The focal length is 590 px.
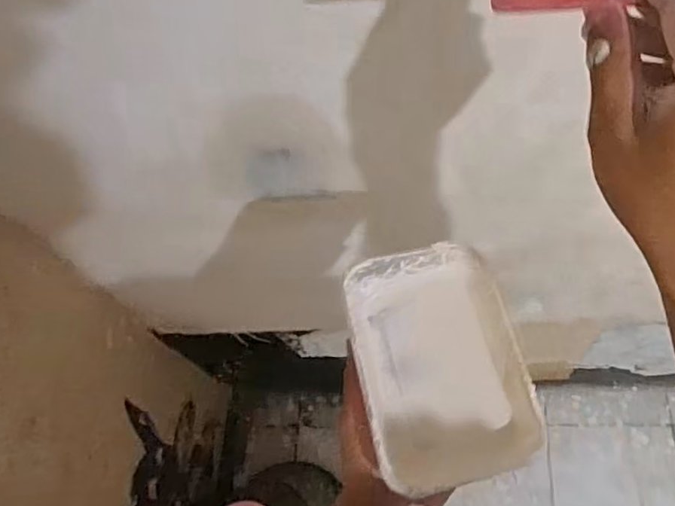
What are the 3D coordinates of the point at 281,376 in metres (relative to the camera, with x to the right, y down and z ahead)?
(-0.118, 0.287, 1.432)

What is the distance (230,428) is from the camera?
133.8 cm

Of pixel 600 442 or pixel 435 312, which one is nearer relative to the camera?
pixel 435 312

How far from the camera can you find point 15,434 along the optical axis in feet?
2.461

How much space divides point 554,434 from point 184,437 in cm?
79.5

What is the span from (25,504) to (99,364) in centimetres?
20.0

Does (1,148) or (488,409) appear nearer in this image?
(488,409)

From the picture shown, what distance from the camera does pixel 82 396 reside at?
882 mm

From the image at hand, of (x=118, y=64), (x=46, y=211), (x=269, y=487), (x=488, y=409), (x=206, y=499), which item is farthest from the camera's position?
(x=269, y=487)

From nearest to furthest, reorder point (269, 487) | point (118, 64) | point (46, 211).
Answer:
point (118, 64)
point (46, 211)
point (269, 487)

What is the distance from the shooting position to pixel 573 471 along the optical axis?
4.280 feet

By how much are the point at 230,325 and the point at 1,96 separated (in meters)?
0.485

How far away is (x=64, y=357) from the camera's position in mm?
835

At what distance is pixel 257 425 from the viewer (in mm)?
1380

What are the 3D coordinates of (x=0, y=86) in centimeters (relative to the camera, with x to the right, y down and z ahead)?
(-34.3, -17.6, 66.9)

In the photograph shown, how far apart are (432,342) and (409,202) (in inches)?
9.06

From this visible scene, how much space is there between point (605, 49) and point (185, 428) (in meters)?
1.096

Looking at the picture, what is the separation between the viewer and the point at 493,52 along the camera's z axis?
433 mm

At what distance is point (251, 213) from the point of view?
90.3 cm

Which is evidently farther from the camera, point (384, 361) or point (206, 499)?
point (206, 499)

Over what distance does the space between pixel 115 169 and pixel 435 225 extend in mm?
352

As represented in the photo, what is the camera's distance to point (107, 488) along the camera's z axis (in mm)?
938

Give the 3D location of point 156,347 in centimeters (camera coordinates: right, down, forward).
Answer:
(-29.2, 15.6, 105.8)
